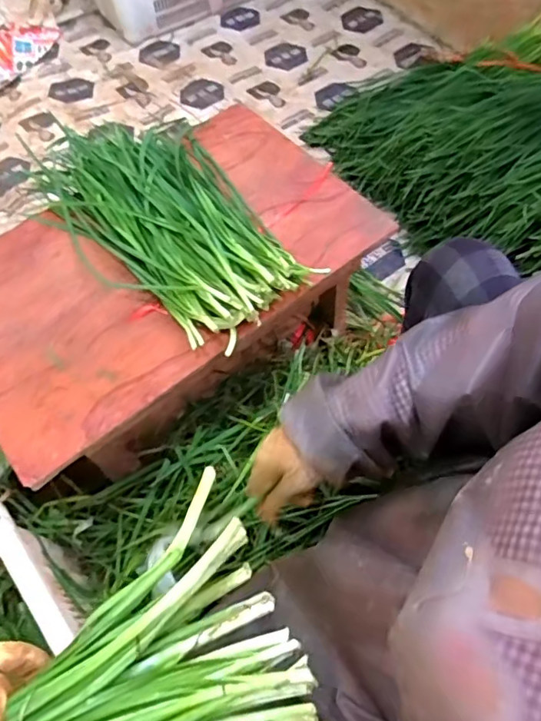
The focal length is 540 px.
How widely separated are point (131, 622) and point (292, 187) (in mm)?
646

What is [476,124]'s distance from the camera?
101.5 cm

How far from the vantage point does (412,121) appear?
3.639 ft

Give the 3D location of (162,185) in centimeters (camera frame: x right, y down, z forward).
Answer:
(-15.3, -24.8, 76.7)

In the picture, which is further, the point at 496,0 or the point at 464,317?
the point at 496,0

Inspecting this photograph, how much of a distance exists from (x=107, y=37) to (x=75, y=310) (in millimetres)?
1108

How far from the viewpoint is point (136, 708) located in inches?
12.01

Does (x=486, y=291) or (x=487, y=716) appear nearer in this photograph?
(x=487, y=716)

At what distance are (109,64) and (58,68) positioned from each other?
0.435 feet

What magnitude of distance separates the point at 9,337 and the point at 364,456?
50.0 cm

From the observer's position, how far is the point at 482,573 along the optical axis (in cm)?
29.5

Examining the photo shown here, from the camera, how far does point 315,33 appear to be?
4.746 ft

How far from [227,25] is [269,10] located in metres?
0.125

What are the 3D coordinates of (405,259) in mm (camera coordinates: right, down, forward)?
(281, -211, 1127)

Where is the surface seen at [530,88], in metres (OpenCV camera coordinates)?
(0.495, -0.519, 1.028)

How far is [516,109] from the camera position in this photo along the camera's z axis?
1014 millimetres

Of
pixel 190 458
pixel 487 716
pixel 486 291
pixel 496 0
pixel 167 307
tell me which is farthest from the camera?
pixel 496 0

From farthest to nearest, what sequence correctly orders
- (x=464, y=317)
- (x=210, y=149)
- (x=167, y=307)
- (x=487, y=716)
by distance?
(x=210, y=149) → (x=167, y=307) → (x=464, y=317) → (x=487, y=716)

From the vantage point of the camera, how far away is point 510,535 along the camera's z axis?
11.62 inches

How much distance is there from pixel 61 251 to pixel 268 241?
0.971 ft

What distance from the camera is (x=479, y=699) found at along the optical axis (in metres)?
0.246

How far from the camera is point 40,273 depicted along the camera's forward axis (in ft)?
2.476

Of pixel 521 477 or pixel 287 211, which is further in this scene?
pixel 287 211
